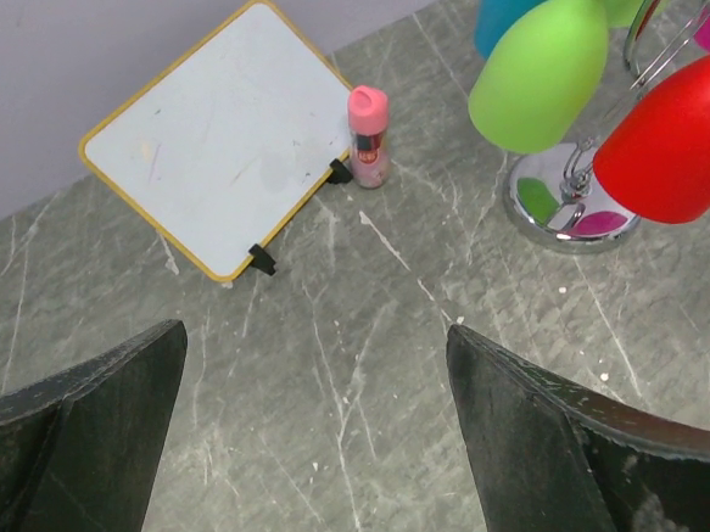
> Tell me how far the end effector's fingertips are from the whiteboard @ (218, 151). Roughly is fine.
Around 17 in
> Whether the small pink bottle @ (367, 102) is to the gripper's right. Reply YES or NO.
YES
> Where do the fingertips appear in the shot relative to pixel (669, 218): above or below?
Below
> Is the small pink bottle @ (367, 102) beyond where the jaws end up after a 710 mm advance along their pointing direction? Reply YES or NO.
NO
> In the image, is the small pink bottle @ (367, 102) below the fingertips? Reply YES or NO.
NO
